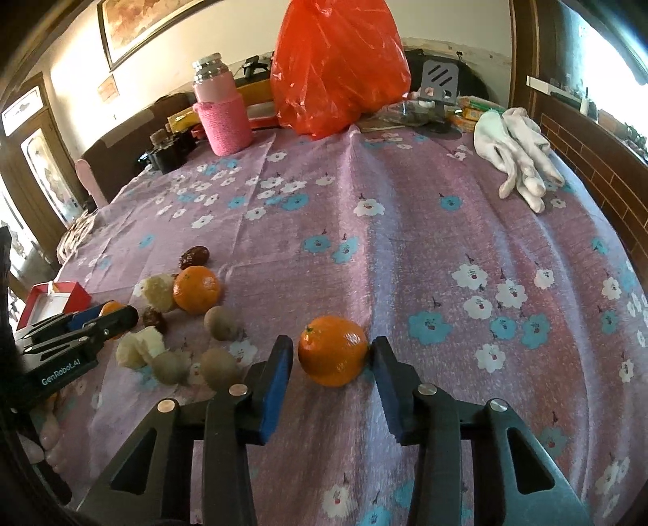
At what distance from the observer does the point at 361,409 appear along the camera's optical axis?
113 mm

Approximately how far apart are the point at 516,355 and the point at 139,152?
1.757m

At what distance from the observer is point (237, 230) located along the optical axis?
22.1 cm

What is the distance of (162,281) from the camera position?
15.6cm

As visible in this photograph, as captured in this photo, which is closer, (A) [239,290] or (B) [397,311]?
(B) [397,311]

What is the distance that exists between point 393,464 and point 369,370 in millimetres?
53

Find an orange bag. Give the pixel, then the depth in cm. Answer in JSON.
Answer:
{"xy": [336, 65], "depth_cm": 26.9}

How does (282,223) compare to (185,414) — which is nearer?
(185,414)

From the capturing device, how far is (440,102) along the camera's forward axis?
289 mm

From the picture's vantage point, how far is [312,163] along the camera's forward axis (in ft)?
0.920

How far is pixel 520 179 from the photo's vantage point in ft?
0.626

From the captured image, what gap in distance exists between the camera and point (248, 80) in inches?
43.69

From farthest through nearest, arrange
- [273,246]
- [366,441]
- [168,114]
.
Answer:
[168,114] > [273,246] > [366,441]

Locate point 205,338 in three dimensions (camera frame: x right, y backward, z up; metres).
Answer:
(-0.087, -0.154, -0.041)

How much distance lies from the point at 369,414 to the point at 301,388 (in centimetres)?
4.0

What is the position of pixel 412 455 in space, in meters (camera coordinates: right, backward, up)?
(0.040, -0.094, -0.087)

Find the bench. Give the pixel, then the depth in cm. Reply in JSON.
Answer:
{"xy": [405, 251], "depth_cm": 17.6}

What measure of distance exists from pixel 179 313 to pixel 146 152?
1.572 m

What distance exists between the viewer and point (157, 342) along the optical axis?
0.135 metres
